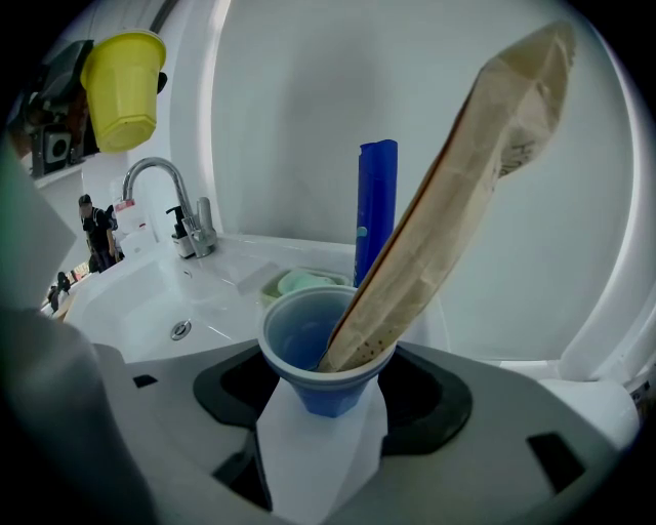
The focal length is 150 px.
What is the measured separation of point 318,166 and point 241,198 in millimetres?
311

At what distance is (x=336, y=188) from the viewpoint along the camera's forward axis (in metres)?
0.341

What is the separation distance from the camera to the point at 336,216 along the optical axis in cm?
37.2

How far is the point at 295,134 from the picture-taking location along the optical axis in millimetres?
318

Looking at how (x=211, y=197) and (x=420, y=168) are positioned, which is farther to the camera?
(x=211, y=197)

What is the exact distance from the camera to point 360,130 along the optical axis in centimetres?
26.6

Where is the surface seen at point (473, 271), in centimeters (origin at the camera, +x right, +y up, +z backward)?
(33.9, -2.4, -28.8)

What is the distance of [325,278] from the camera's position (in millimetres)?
222

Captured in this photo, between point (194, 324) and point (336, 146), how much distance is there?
45.3 cm

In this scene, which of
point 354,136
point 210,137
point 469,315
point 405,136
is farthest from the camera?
point 210,137

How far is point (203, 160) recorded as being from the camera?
45.2 cm

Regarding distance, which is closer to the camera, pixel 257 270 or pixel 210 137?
pixel 257 270

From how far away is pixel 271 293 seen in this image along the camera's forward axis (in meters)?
0.210

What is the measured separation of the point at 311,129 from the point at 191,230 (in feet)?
1.233

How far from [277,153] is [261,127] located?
0.103 meters

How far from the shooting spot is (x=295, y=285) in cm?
21.6

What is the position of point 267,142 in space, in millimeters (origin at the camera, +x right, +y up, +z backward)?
(-174, 334, -353)

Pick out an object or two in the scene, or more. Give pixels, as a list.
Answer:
- blue cup (299,333)
